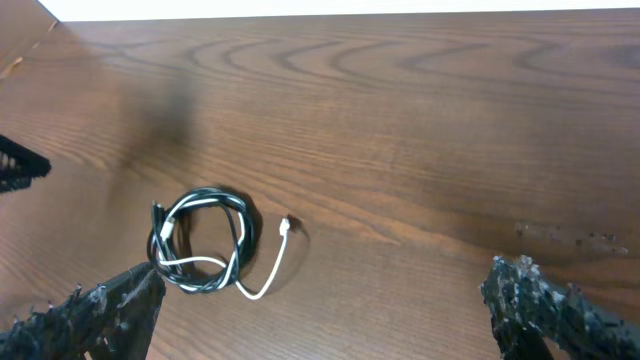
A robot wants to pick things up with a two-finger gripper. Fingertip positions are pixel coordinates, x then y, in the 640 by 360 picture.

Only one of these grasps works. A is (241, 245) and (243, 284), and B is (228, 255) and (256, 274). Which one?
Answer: B

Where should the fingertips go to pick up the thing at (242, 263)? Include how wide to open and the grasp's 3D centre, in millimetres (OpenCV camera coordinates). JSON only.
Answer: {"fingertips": [[170, 289], [195, 250]], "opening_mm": 49, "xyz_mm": [-153, 104, 369]}

